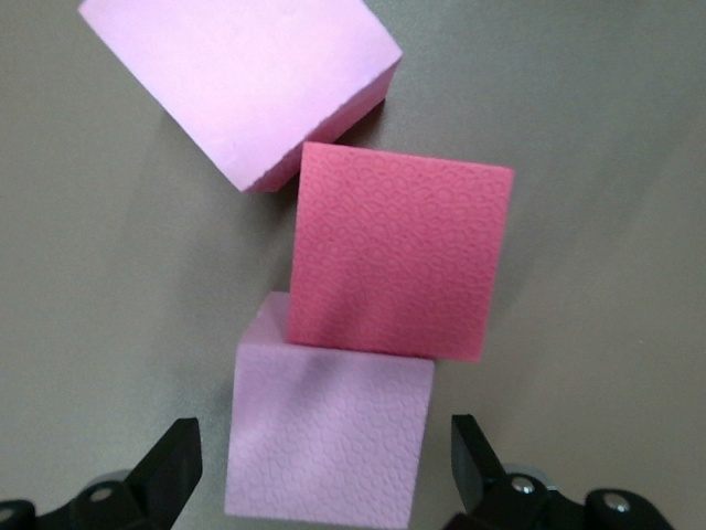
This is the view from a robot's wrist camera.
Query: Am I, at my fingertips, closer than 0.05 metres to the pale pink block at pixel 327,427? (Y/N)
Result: Y
